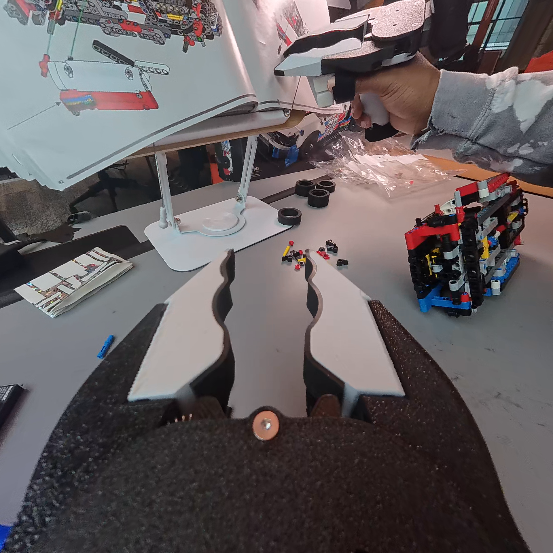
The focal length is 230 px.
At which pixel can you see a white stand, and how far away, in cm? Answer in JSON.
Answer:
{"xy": [194, 245], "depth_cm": 36.3}

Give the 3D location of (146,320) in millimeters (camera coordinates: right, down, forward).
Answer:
(-47, 16, 85)

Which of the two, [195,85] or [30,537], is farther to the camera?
[195,85]

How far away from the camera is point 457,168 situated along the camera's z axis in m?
0.559

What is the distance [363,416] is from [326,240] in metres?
0.333

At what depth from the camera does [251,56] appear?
0.274 metres

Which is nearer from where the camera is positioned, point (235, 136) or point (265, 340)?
point (265, 340)

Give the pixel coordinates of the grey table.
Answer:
(451, 371)

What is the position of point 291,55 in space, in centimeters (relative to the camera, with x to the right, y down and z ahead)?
(1.7, -25.5, 26.7)

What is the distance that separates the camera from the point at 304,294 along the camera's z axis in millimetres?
288

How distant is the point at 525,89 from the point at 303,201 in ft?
1.050

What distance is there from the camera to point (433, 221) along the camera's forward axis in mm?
218

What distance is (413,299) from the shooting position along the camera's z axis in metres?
0.279

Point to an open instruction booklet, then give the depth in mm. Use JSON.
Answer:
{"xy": [119, 90], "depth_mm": 196}

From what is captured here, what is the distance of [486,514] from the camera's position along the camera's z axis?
0.043 meters

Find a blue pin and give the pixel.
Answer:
(105, 346)

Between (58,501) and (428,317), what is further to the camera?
(428,317)

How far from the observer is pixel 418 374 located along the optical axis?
67 millimetres

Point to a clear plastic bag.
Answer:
(380, 167)

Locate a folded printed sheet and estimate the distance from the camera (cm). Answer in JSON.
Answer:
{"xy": [75, 281], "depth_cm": 29.1}

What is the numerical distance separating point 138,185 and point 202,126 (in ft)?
8.128

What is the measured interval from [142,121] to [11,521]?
29.8 centimetres

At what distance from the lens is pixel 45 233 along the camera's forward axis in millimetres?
395
